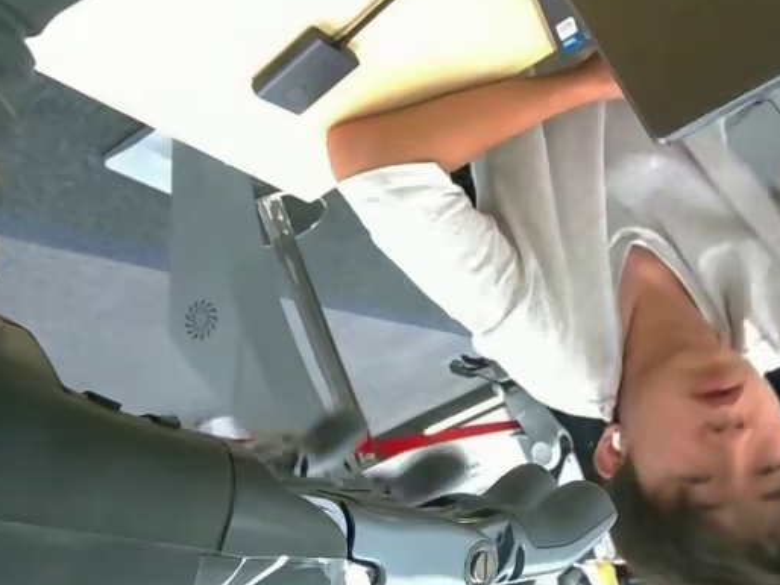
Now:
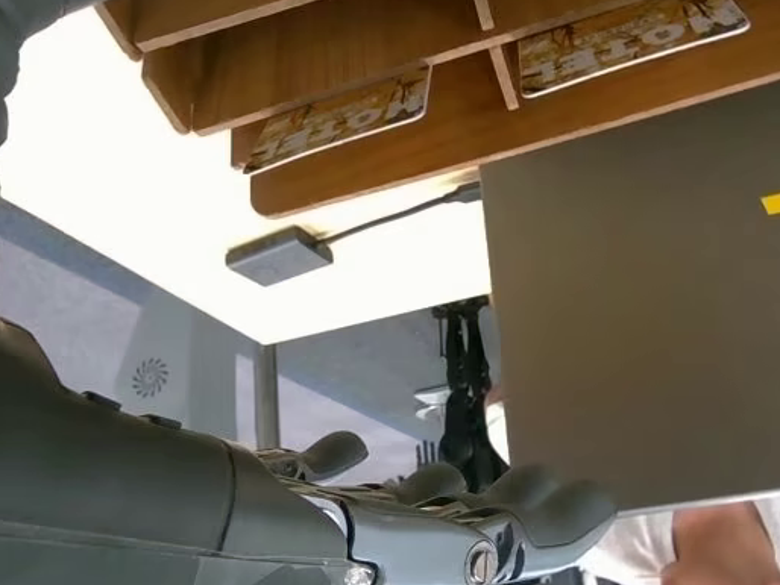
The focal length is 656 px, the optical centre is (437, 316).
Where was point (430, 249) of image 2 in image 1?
[452, 20]
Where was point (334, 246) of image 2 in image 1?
[356, 41]
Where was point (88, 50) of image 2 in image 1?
out of view
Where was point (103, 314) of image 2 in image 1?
[133, 290]
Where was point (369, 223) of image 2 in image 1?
[385, 1]
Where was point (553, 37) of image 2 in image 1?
out of view
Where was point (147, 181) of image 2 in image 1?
out of view
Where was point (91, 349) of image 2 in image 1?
[134, 329]
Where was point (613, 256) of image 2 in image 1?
out of view
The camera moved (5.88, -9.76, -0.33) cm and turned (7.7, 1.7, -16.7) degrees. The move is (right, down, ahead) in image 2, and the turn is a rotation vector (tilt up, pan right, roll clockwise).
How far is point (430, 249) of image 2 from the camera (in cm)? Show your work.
Same point in image 1: (452, 20)
Lens distortion: small
With the camera's turn undone = (452, 20) rotated by (-7.7, -1.7, 16.7) degrees = (500, 133)
Parallax in y = 133 - 249 = -116 px
Pixels from centre = 133 - 316 = -183 px
Depth = (focal length * move down - pixels from centre * move ahead) / parallax = (656 * (-9.76) - (-183) * (-0.33)) / (-116) = (-6402.56 - 60.39) / (-116) = -6462.95 / (-116) = 55.7 cm
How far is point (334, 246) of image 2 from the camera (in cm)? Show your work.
Same point in image 1: (356, 41)
Lens distortion: small
With the camera's turn undone = (356, 41) rotated by (-7.7, -1.7, 16.7) degrees = (407, 124)
Parallax in y = 124 - 246 = -122 px
Pixels from centre = 124 - 316 = -192 px
Depth = (focal length * move down - pixels from centre * move ahead) / parallax = (656 * (-9.76) - (-192) * (-0.33)) / (-122) = (-6402.56 - 63.36) / (-122) = -6465.92 / (-122) = 53.0 cm
